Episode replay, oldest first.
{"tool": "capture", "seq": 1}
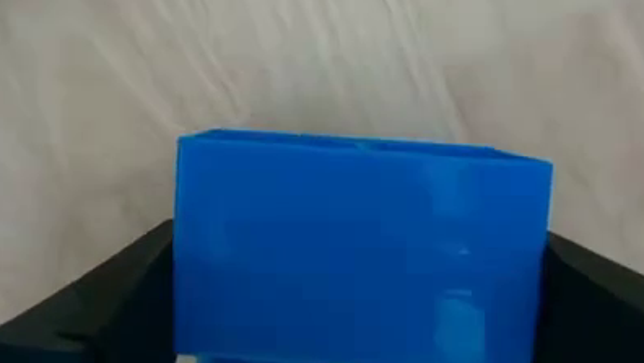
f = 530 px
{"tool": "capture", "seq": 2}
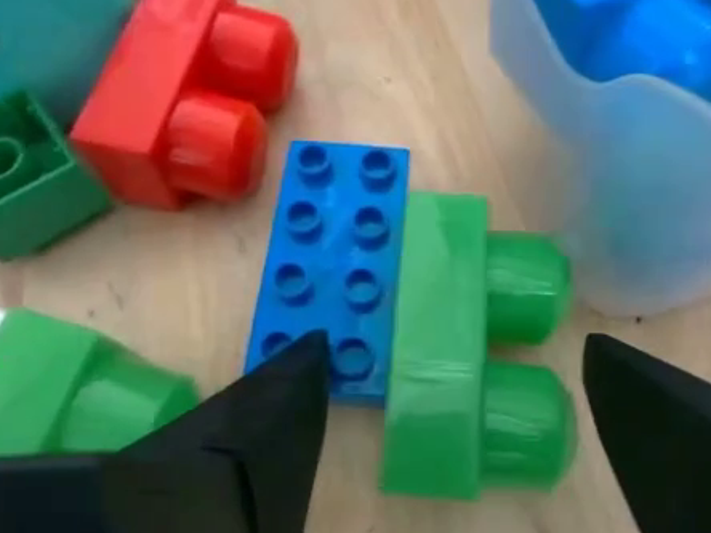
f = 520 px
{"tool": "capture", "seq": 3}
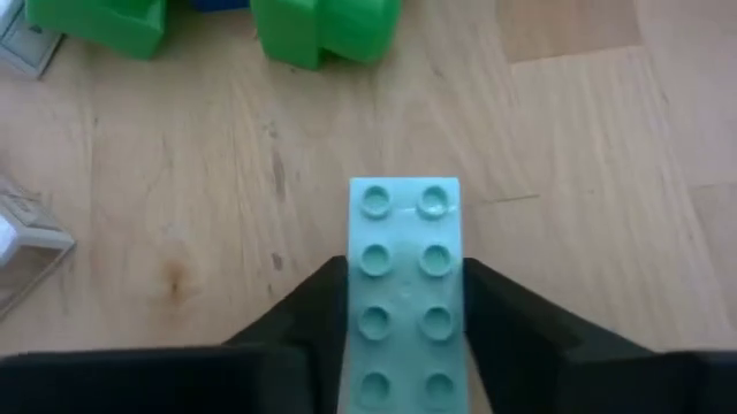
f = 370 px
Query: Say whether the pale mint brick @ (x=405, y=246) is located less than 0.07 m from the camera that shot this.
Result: No.
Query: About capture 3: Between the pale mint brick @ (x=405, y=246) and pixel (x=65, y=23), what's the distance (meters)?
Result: ~0.111 m.
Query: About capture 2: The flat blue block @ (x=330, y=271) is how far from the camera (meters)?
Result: ~0.115 m.
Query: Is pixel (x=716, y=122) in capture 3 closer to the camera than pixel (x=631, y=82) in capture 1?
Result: Yes.
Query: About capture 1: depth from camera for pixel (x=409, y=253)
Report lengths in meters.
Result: ~0.084 m.
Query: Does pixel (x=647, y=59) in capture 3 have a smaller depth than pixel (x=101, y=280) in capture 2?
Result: Yes.
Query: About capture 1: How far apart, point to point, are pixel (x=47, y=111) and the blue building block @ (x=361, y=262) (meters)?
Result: ~0.086 m.
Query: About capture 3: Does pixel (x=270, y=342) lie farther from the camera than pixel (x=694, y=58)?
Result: No.
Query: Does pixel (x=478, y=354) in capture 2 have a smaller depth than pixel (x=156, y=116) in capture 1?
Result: Yes.
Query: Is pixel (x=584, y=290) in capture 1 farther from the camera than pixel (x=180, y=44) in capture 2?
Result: No.
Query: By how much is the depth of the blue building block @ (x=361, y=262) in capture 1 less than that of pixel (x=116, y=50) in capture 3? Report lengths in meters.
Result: 0.023 m.
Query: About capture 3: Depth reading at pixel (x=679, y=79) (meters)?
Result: ~0.109 m.
